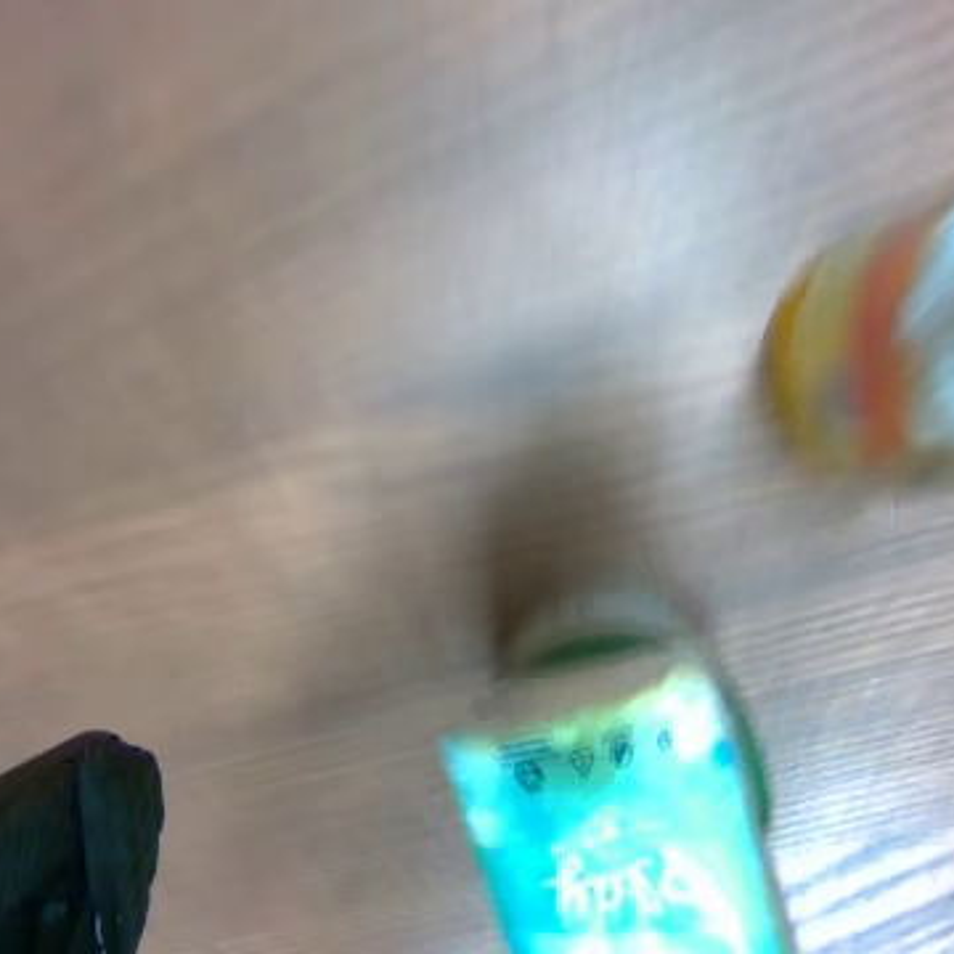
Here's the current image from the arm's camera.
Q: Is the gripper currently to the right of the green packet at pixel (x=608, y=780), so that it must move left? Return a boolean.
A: False
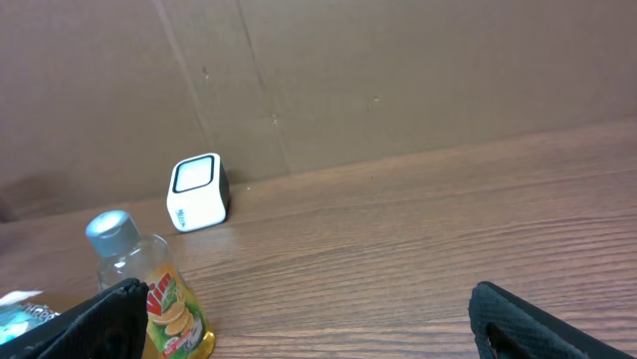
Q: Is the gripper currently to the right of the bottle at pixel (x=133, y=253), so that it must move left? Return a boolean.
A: True
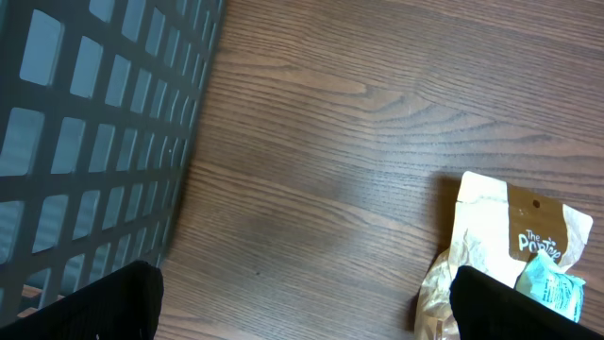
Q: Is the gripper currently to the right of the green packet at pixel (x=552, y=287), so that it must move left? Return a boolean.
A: False
